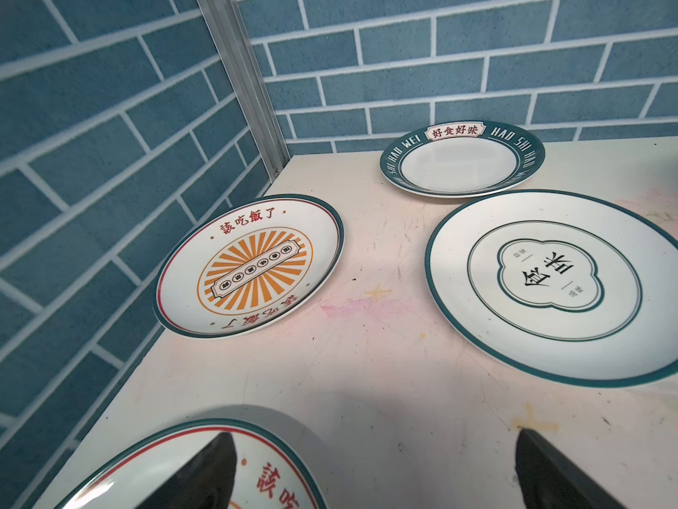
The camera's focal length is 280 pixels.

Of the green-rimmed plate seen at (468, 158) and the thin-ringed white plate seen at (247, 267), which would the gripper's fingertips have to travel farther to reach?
green-rimmed plate

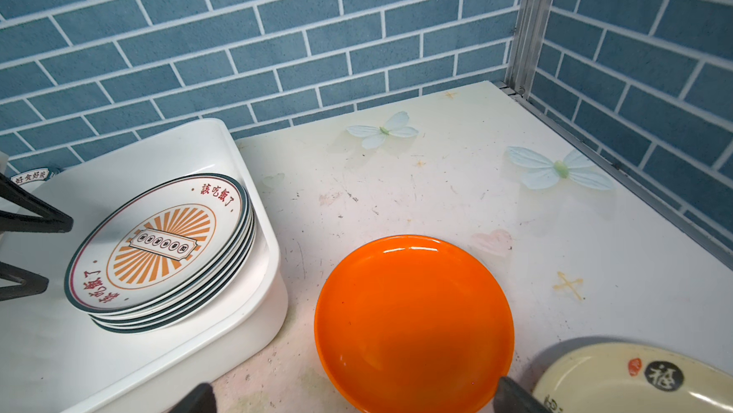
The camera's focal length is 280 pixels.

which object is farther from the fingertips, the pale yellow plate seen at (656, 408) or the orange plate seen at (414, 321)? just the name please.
pale yellow plate

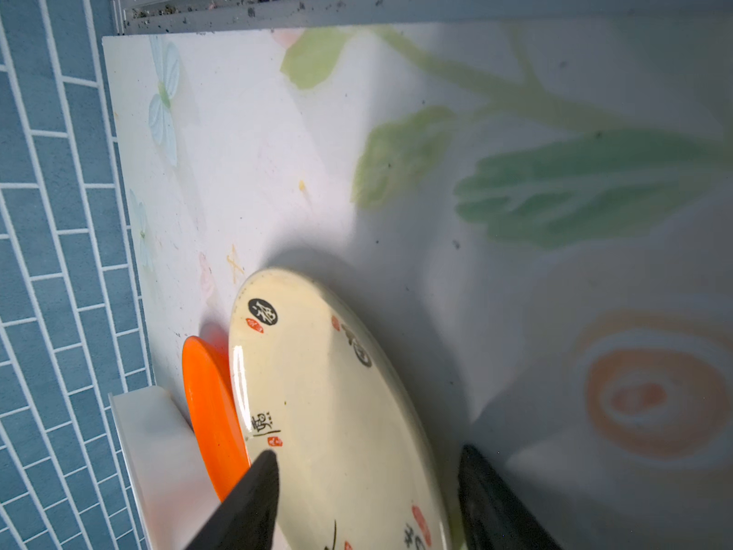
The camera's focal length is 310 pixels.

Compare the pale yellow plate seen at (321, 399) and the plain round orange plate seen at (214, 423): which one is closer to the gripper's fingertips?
pale yellow plate

